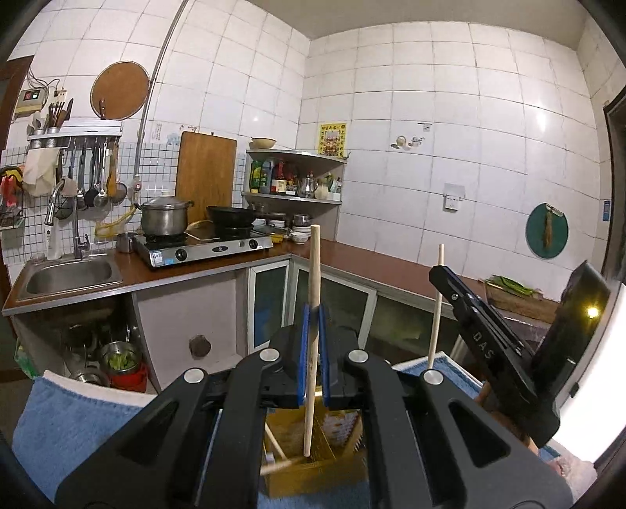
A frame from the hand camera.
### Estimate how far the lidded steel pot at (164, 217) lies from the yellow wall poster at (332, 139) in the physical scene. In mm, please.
About 1421 millimeters.

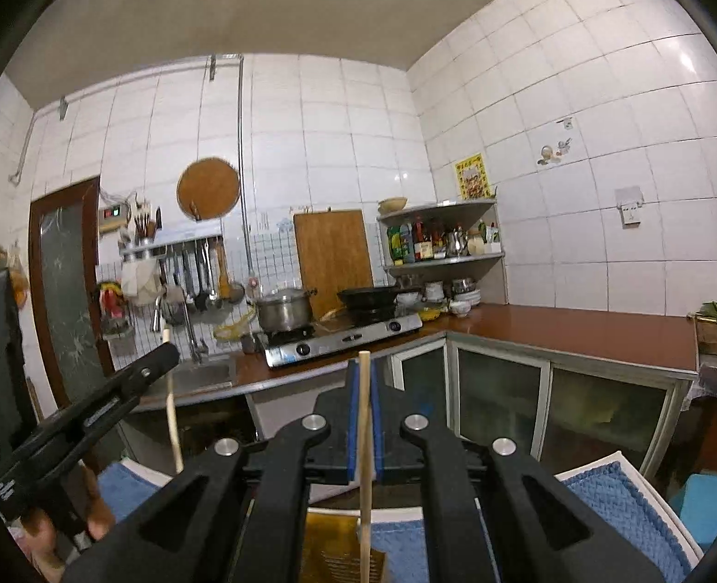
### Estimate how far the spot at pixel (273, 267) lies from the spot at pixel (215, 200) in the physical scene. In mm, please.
About 499 millimeters.

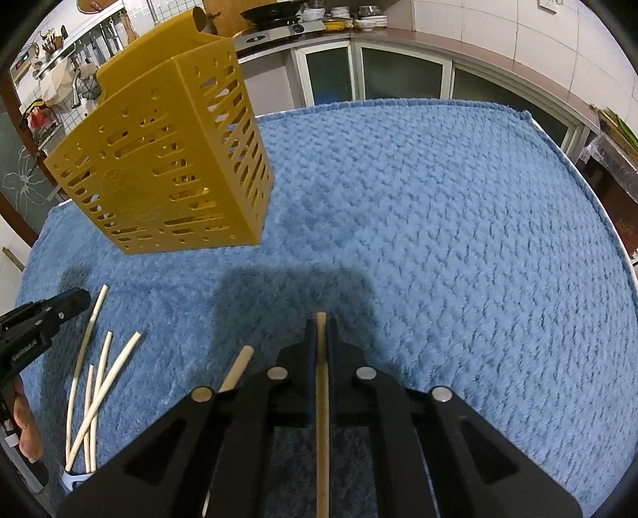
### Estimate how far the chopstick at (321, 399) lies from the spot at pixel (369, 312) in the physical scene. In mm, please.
About 54 millimeters.

